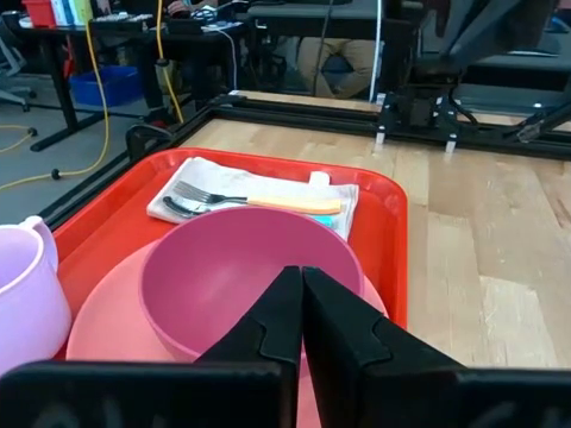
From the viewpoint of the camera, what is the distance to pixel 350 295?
0.279 feet

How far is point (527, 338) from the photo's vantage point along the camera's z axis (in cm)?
33.0

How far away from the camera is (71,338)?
27.8 cm

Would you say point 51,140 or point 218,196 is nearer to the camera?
point 218,196

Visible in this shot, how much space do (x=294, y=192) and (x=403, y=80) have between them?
0.276 metres

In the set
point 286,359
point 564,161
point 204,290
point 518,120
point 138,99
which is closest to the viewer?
point 286,359

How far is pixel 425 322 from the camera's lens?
1.113 feet

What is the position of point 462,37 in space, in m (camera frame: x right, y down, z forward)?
(0.121, -0.122, 0.276)

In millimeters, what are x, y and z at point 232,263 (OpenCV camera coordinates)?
(-45, 41, 317)

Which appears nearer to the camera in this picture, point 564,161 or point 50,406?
point 50,406

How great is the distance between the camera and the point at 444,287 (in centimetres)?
37.7

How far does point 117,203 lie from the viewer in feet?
1.526

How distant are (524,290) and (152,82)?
9.179ft

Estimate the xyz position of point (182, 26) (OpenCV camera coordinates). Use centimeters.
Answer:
(-51.9, -94.1, 189.5)

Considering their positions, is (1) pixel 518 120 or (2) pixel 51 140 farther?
(2) pixel 51 140

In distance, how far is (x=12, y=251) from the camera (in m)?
0.277

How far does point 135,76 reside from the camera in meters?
3.103

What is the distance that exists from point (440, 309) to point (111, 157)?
262.1 cm

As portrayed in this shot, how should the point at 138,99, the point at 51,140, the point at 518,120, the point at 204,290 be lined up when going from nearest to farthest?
the point at 204,290, the point at 518,120, the point at 51,140, the point at 138,99

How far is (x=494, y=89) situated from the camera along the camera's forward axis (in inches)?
35.48

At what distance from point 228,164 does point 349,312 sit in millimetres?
483

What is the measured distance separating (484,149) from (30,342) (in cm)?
64.6

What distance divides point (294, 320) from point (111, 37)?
2357 millimetres
